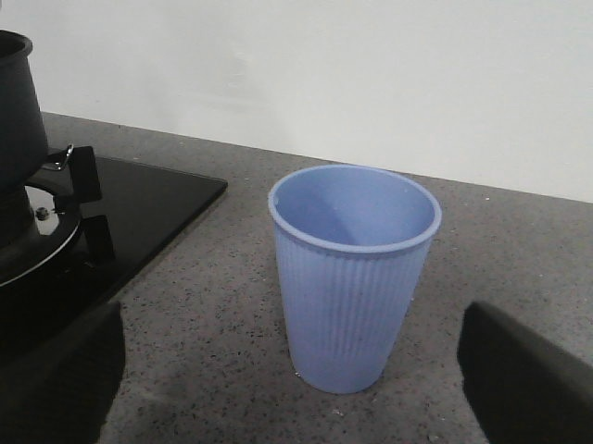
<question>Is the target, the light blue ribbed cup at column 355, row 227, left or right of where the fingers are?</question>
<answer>Horizontally, the light blue ribbed cup at column 355, row 227 is offset from the gripper to the right.</answer>
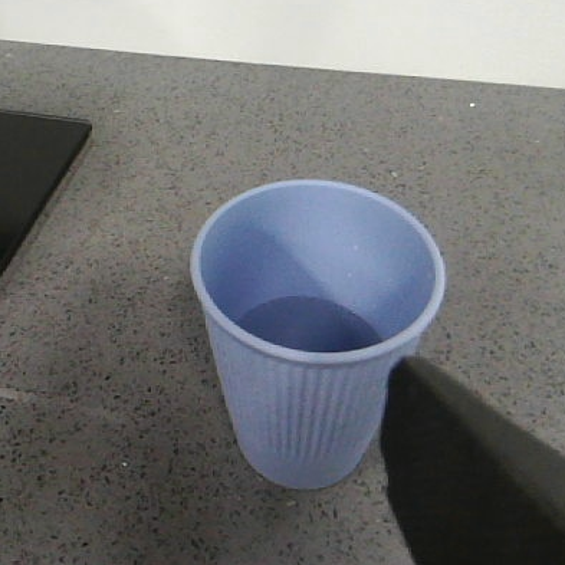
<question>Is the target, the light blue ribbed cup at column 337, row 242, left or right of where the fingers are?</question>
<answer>Horizontally, the light blue ribbed cup at column 337, row 242 is offset from the gripper to the right.</answer>
